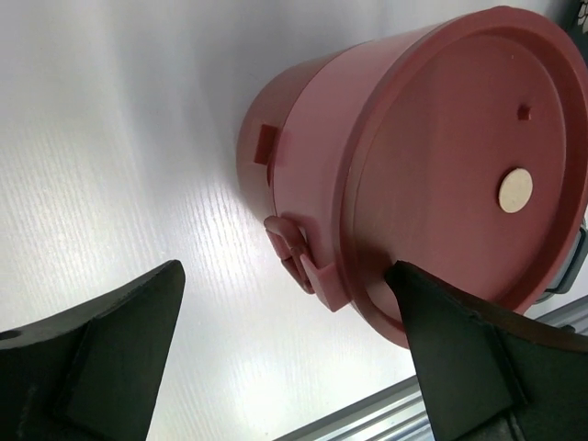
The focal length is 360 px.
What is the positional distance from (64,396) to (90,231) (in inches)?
7.75

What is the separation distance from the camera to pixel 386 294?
151mm

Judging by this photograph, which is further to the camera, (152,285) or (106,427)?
(152,285)

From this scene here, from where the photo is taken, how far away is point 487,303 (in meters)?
0.099

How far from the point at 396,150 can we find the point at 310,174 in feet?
0.114

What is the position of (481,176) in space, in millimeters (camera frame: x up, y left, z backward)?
(21, -83, -159)

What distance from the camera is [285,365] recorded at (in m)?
0.345

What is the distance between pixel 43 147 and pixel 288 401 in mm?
305

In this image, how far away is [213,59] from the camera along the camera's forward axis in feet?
0.801

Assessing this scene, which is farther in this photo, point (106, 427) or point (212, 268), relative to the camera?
point (212, 268)

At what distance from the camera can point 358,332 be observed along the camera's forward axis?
1.223 feet

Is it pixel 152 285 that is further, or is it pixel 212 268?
pixel 212 268

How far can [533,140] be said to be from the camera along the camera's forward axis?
0.542 ft

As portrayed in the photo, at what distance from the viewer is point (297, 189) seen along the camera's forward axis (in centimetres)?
15.7

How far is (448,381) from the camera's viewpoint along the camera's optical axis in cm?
9.9

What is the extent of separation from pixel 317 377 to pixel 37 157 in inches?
12.09

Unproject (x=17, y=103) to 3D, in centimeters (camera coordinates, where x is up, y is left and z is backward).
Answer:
(7.1, 16.3, -20.8)

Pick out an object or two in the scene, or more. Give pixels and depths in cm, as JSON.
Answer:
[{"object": "disc lid", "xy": [459, 175], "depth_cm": 15.3}]
